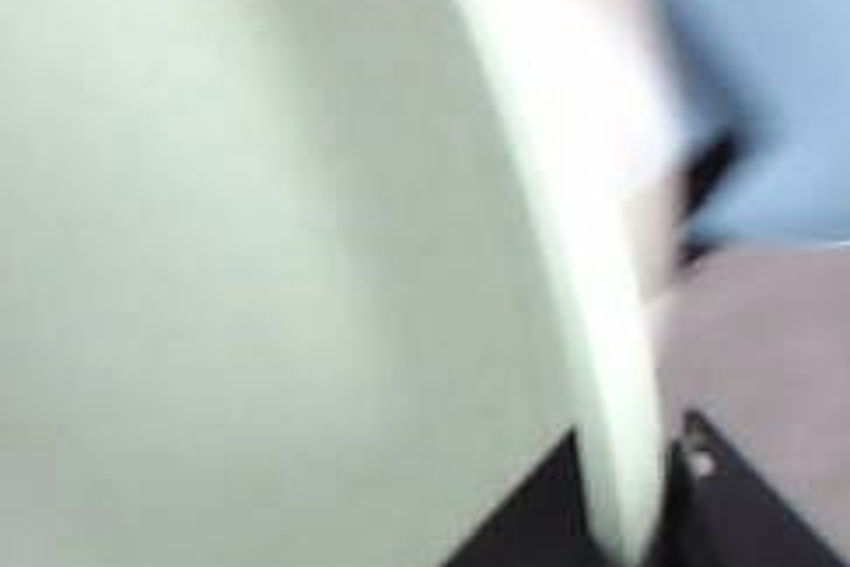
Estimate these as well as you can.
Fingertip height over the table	305 mm.
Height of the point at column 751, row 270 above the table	0 mm.
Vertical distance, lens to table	430 mm.
